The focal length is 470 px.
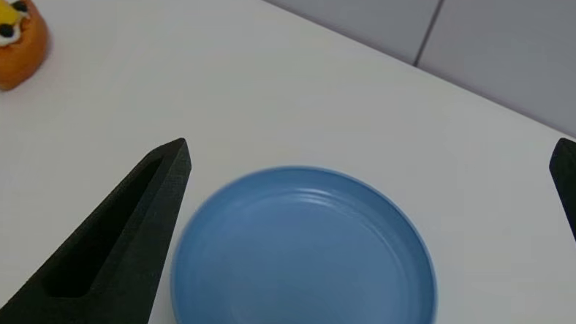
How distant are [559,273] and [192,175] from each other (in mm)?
338

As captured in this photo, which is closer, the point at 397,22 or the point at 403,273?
the point at 403,273

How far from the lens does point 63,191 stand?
1.298 feet

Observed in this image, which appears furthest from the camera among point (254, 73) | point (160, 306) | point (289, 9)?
point (289, 9)

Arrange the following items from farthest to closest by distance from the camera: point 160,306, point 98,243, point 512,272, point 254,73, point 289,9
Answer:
point 289,9
point 254,73
point 512,272
point 160,306
point 98,243

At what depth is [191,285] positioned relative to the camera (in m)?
0.347

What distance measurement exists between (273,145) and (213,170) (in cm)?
6.5

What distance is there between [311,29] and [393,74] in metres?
0.121

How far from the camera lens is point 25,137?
0.429 metres

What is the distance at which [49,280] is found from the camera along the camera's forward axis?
8.3 centimetres

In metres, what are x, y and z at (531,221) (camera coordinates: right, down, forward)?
(0.236, 0.058, 0.436)

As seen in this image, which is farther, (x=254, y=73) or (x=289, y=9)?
(x=289, y=9)

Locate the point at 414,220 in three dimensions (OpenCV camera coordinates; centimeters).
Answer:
(11.5, 5.3, 41.9)

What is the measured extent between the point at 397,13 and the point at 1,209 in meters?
0.433

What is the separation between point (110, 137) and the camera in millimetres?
441

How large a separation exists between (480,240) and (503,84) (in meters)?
0.208

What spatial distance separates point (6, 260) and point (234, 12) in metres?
0.381

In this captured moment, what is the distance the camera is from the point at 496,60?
50.9cm

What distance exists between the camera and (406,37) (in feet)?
1.808

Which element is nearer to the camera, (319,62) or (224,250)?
(224,250)

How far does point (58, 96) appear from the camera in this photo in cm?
46.7

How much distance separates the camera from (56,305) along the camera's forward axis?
7.8cm

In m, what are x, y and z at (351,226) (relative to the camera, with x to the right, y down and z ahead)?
(0.055, 0.054, 0.395)
